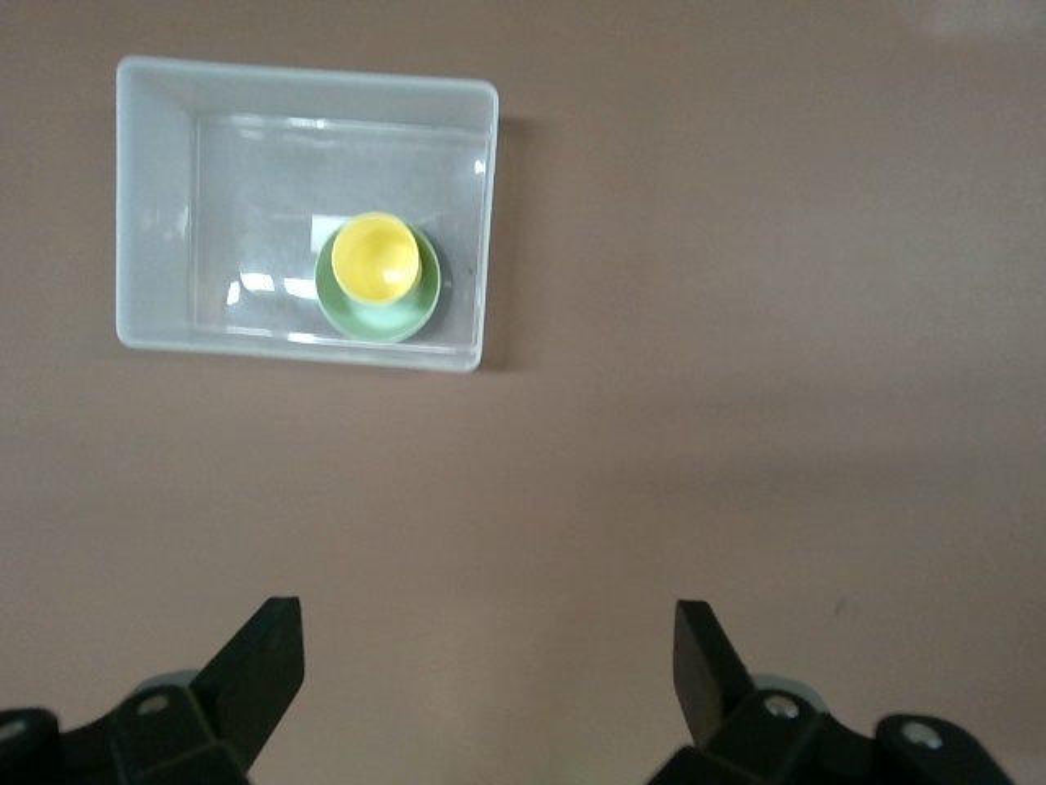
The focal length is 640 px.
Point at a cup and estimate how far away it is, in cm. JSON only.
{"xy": [376, 257], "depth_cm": 54.5}
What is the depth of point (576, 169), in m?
0.622
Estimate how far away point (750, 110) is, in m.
0.614
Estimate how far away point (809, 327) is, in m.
0.638
